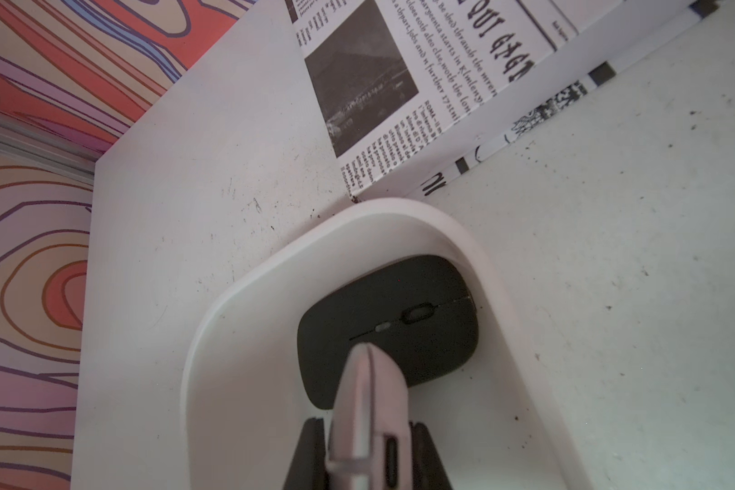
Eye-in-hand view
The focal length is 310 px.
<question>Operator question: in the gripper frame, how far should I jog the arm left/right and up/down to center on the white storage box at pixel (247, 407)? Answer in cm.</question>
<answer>left 7.9 centimetres; down 5.5 centimetres</answer>
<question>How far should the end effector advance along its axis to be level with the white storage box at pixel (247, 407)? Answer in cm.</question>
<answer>about 5.8 centimetres</answer>
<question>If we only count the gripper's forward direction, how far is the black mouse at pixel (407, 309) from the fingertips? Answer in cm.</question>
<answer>about 6.1 centimetres</answer>
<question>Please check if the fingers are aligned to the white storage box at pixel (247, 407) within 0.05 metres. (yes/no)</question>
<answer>no</answer>
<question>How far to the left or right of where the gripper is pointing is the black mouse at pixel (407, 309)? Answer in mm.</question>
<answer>right 10 millimetres</answer>
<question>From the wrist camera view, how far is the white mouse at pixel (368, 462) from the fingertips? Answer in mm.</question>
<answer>about 33 millimetres</answer>
